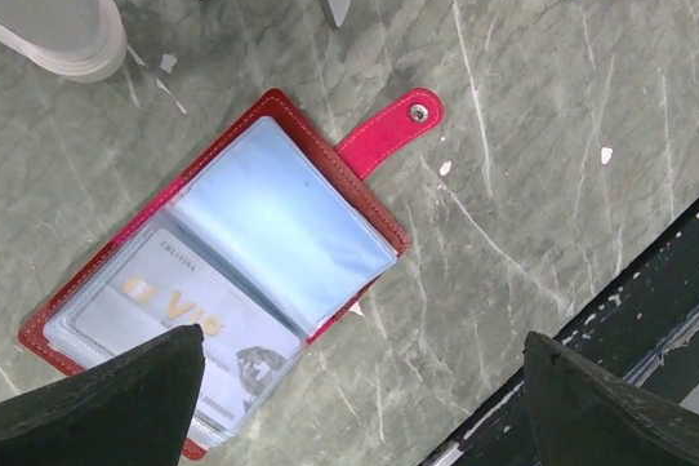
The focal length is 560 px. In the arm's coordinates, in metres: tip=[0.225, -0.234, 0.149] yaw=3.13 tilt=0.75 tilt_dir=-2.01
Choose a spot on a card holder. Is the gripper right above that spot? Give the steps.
Card holder: pixel (246, 256)
Where the gripper would land: (277, 259)
Offset right in the image ≈ -0.014 m
Offset up in the image ≈ 0.003 m
Image right, in the arm's axes = (cos(yaw), sin(yaw)) = (cos(3.13), sin(3.13)) = (-1.000, 0.012)
Image up, in the arm's axes = (-sin(yaw), cos(yaw)) = (-0.012, -1.000)
Move = offset right · image right + offset up · image up = -0.014 · (-1.000, 0.012) + 0.003 · (-0.012, -1.000) = (0.014, -0.003) m
Goal = tip + move = (0.225, -0.234) + (0.014, -0.003) = (0.239, -0.237) m
Distance to move = √(0.014² + (-0.003)²) = 0.014 m
Lined up (within 0.02 m)? 0.014 < 0.02, so yes
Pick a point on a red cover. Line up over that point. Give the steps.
Red cover: pixel (410, 116)
Where the gripper would land: (277, 259)
Offset right in the image ≈ 0.064 m
Offset up in the image ≈ 0.067 m
Image right, in the arm's axes = (cos(yaw), sin(yaw)) = (cos(3.13), sin(3.13)) = (-1.000, 0.012)
Image up, in the arm's axes = (-sin(yaw), cos(yaw)) = (-0.012, -1.000)
Move = offset right · image right + offset up · image up = 0.064 · (-1.000, 0.012) + 0.067 · (-0.012, -1.000) = (-0.065, -0.066) m
Goal = tip + move = (0.225, -0.234) + (-0.065, -0.066) = (0.160, -0.300) m
Distance to move = √((-0.065)² + (-0.066)²) = 0.093 m
Already lined up (within 0.02 m)? 0.093 ≥ 0.02, so no
